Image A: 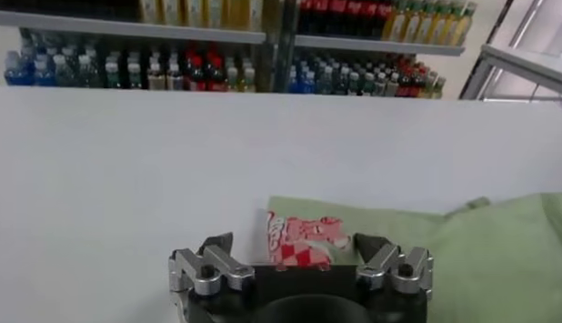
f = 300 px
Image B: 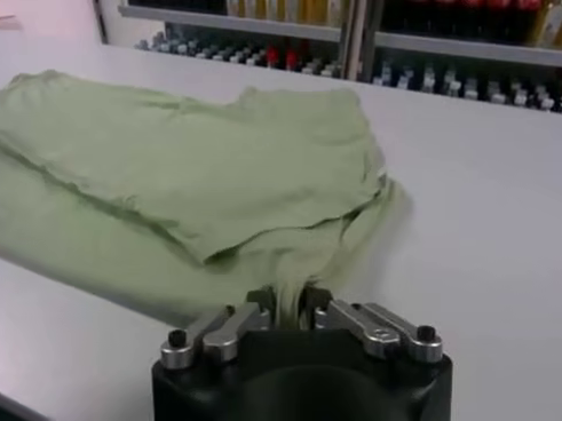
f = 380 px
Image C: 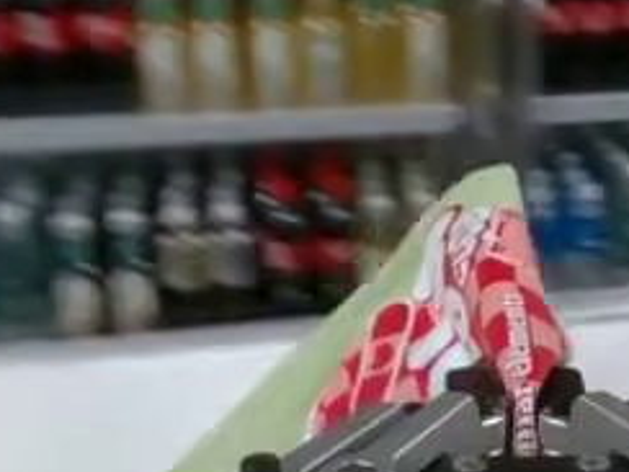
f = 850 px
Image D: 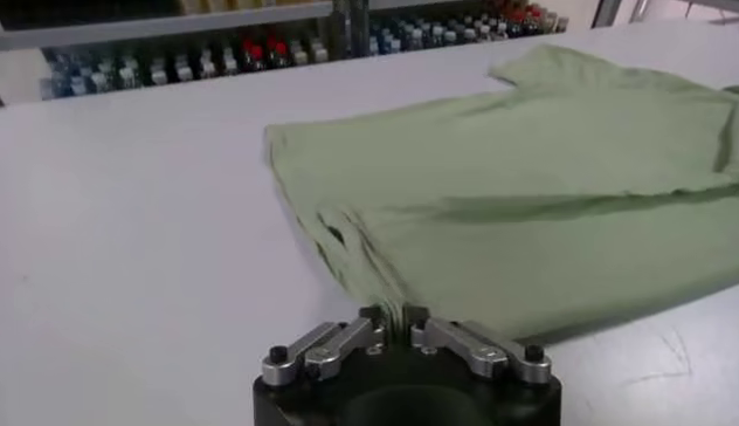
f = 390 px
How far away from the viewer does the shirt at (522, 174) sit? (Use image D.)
Roughly 37.9 cm from the viewpoint.
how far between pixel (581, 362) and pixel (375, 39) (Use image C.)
Roughly 75.9 cm.
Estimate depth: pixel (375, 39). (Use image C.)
118.7 cm or so.
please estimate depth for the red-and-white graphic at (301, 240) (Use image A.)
Roughly 26.3 cm.
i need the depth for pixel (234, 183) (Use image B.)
The depth is 38.6 cm.
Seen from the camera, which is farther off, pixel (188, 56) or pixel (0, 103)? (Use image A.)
Pixel (188, 56) is the more distant one.
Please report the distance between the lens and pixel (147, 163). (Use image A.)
Its depth is about 33.2 cm.
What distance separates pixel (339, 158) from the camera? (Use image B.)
It's 43.2 cm away.
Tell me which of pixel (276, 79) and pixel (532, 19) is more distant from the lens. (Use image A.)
Pixel (532, 19) sits farther back.
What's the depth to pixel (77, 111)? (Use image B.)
Depth: 51.6 cm.
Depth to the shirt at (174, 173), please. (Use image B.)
The camera is 40.2 cm from the shirt at (174, 173).
